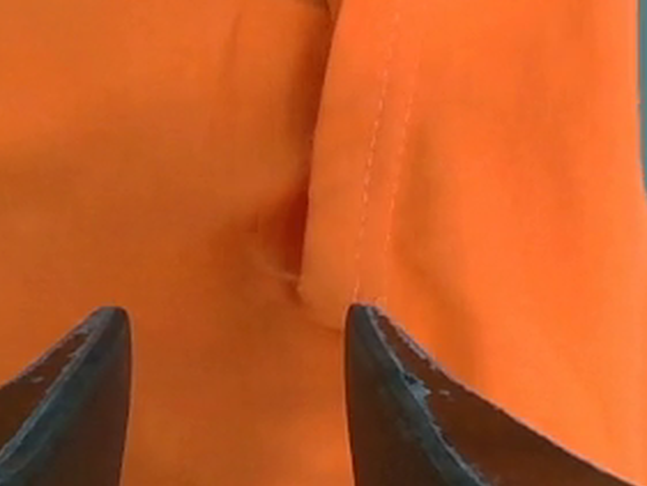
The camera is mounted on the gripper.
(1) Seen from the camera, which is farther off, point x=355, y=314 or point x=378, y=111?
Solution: The more distant is point x=378, y=111.
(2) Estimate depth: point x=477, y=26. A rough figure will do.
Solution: Somewhere near 19 cm.
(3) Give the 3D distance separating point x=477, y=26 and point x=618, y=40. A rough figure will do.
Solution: ~3 cm
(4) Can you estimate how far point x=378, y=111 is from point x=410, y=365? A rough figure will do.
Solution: They're about 8 cm apart.
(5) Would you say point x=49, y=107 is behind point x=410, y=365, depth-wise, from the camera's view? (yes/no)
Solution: yes
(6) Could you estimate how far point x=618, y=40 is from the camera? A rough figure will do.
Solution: Depth: 20 cm.
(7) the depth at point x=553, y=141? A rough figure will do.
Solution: That's 20 cm.
